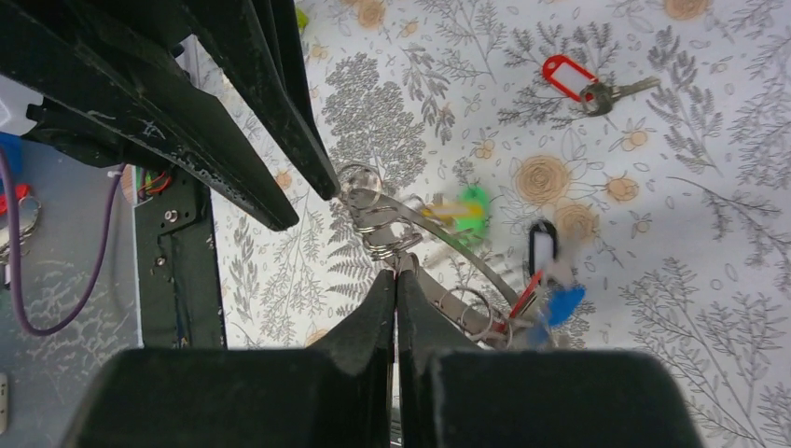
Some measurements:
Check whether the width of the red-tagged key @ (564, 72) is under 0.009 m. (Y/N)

N

